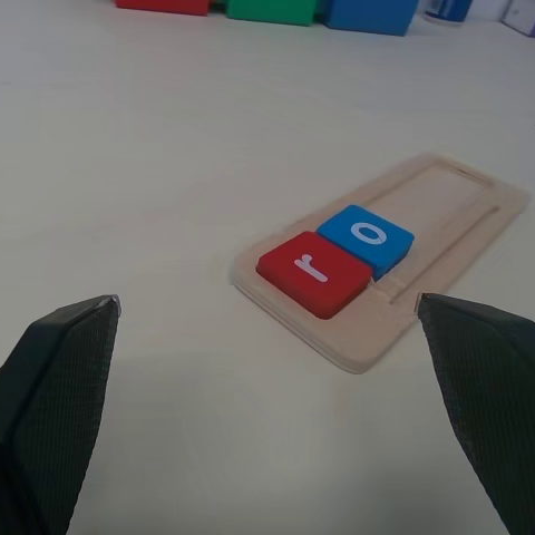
1. Camera-to-red block seen at [312, 270] range? I need it in meters. Digits only.
0.164
2. What width must the gripper clear to close on the red block seen at [312, 270]? I need it in meters. Digits only.
0.034
3. How far is the wooden tray seen at [455, 206] to the red block seen at [312, 270]? I need it in meters. Digits only.
0.109
